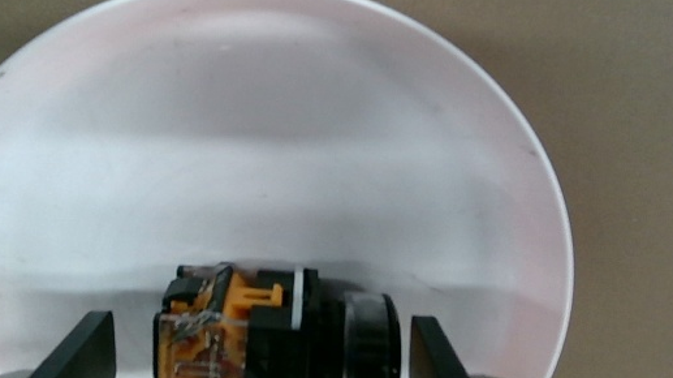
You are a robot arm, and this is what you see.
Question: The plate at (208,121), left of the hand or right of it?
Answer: left

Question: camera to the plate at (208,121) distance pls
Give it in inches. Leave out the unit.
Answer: 5.6

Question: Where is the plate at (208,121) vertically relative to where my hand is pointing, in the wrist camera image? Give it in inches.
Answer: 2.7 up

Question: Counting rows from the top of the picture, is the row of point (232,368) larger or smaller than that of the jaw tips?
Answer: larger

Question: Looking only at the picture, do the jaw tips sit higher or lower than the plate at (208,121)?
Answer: lower

